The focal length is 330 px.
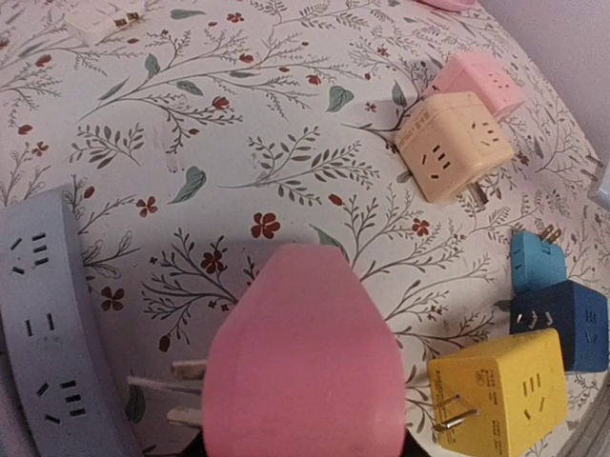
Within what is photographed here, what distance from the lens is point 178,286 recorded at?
6.20 inches

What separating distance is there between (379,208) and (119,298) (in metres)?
0.163

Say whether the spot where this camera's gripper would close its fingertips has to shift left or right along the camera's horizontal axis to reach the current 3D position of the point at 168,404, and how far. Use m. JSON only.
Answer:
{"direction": "left", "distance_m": 0.066}

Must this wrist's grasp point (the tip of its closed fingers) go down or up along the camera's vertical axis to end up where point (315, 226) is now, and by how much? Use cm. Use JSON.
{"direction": "up", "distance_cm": 5.1}

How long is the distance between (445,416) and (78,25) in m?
0.380

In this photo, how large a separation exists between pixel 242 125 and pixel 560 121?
455 millimetres

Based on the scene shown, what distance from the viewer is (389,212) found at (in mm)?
207

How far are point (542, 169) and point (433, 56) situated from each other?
0.174 meters

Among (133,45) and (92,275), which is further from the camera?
(133,45)

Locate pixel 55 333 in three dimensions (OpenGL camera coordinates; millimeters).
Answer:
(-108, -48, -108)

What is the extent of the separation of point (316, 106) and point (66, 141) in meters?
0.177

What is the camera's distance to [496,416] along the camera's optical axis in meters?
0.118

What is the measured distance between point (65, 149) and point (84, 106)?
0.121 ft

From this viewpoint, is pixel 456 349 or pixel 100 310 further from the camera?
pixel 456 349

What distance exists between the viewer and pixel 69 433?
93mm

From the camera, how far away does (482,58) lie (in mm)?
222

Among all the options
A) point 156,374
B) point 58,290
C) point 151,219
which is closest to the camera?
point 58,290

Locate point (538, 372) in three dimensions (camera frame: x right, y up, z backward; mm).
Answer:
(121, -77, -125)

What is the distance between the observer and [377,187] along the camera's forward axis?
8.37 inches

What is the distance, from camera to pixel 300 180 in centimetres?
19.9

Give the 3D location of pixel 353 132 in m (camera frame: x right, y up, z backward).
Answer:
(0.036, 0.066, -0.225)

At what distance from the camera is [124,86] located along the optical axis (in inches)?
7.59

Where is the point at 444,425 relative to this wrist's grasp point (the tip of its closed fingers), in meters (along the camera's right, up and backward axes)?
(0.072, -0.051, -0.040)

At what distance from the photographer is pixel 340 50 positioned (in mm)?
261

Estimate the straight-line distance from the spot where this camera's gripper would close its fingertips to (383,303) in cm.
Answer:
10.1

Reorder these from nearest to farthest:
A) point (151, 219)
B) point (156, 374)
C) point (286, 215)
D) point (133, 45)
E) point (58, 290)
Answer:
point (58, 290), point (156, 374), point (151, 219), point (286, 215), point (133, 45)

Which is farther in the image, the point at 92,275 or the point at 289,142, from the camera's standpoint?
the point at 289,142
